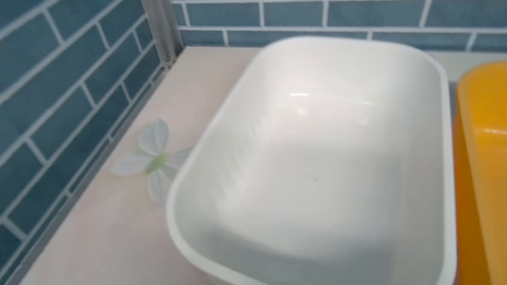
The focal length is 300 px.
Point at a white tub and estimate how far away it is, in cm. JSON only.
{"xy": [310, 202], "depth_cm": 25.4}
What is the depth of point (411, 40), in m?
0.404
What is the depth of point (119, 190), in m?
0.289
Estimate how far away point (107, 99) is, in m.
0.405
